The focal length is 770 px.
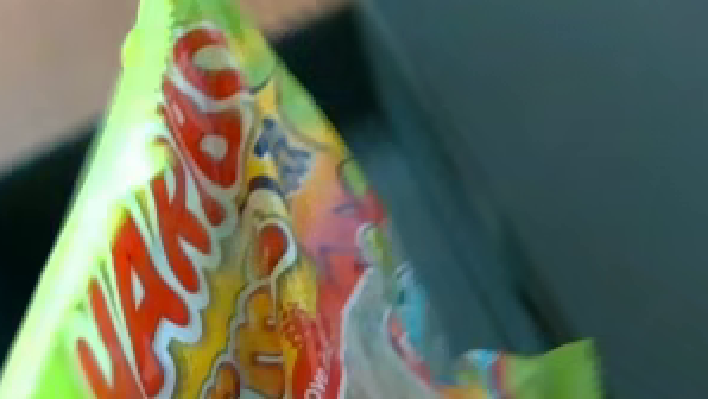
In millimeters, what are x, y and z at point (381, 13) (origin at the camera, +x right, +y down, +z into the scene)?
(9, -63, 263)

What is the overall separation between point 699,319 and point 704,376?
0.68 inches

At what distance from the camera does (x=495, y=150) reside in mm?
239

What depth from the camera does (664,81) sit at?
274mm

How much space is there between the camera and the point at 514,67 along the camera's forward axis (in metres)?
0.257

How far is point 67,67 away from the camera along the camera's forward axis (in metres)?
0.381

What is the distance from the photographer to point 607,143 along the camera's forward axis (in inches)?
9.86

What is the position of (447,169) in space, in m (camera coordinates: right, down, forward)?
(0.030, -0.009, 0.251)

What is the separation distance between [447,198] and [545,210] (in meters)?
0.048

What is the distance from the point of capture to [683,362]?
0.705 ft

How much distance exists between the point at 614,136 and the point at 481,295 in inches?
3.08

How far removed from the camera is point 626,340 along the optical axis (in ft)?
0.703

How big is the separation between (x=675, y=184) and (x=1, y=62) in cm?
32.4

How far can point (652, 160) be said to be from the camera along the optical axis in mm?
252

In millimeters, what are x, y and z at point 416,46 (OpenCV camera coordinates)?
(20, -50, 256)

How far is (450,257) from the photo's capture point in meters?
0.308

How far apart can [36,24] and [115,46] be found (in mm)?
51
